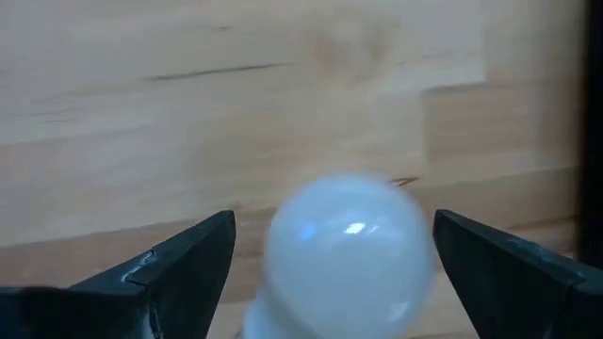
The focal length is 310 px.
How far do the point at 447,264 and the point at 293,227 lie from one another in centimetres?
6.4

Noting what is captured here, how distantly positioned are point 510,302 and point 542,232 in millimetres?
105

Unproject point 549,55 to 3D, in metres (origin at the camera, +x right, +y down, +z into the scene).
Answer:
(0.108, -0.052, 0.135)

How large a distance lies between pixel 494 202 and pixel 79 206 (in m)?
0.192

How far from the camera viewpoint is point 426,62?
133mm

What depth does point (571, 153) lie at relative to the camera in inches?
5.67

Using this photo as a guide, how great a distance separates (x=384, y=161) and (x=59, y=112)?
0.142 meters

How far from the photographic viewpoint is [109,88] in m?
0.127

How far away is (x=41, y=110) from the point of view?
12.7cm

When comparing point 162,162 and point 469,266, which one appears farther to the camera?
point 162,162

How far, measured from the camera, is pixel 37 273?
139 millimetres

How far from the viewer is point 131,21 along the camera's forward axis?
0.404 feet

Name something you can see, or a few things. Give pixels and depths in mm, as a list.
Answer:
- frosted white lightbulb (347, 254): 132 mm

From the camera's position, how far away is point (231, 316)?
0.149 m

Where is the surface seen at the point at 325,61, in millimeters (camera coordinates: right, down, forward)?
(8, -47, 130)

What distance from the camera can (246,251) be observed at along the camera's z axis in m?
0.143
